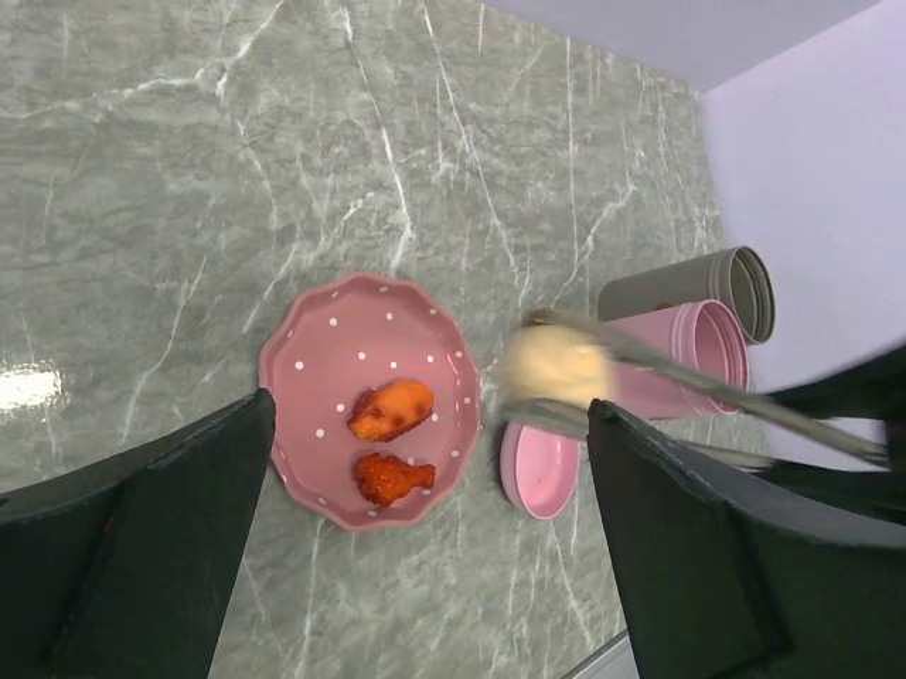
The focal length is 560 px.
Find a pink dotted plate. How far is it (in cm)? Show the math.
Pixel: (365, 331)
Edges: (353, 275), (392, 525)
Size in pixels = √((392 - 353)² + (525 - 275)²) = 253 px
Real size ≈ 19.2 cm
Distance from the camera = focal length · real size / size in pixels = 560 · 19.2 / 253 = 42.5 cm
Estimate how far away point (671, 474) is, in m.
0.092
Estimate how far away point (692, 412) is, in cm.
49.7
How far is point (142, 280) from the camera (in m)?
0.355
